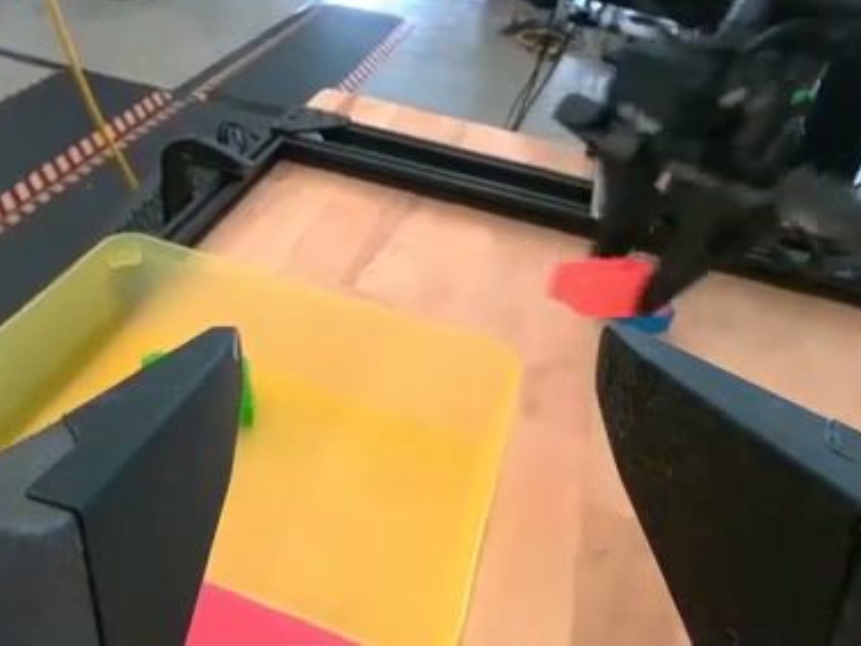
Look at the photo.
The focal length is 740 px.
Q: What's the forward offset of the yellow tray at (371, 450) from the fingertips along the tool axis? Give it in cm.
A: 25.2
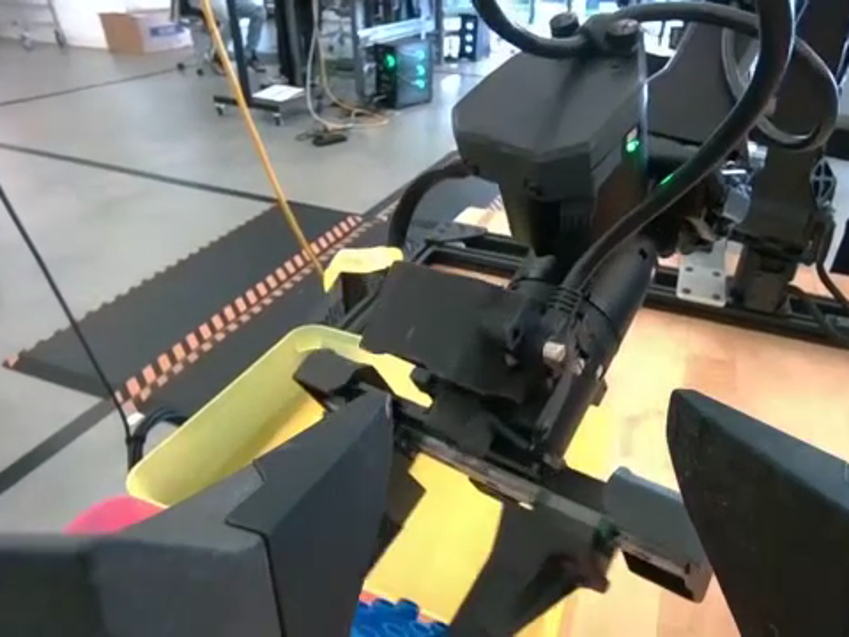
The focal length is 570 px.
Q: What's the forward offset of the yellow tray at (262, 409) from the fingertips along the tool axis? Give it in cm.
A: 27.8
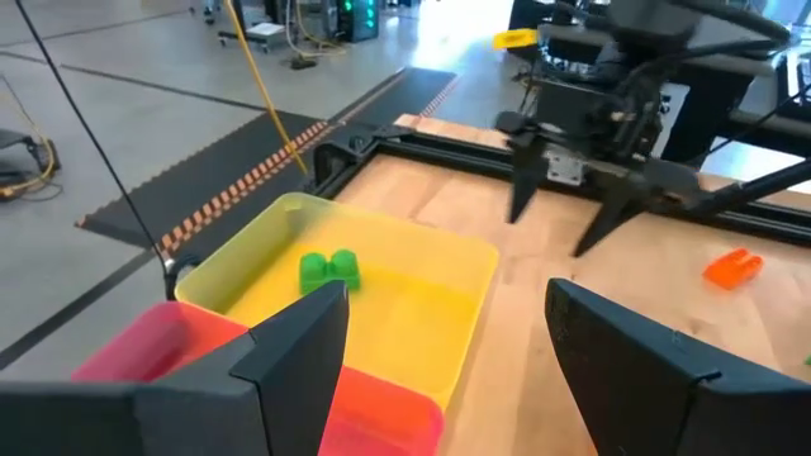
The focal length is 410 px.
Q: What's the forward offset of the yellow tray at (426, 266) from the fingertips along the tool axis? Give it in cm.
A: 32.1
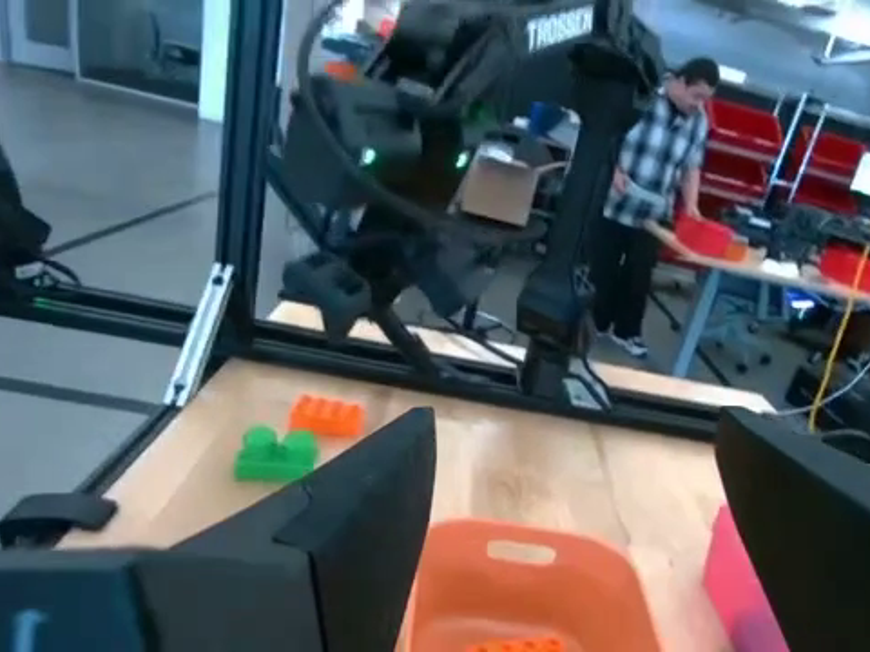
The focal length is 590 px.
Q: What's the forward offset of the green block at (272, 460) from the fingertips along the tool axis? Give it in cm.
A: 31.2
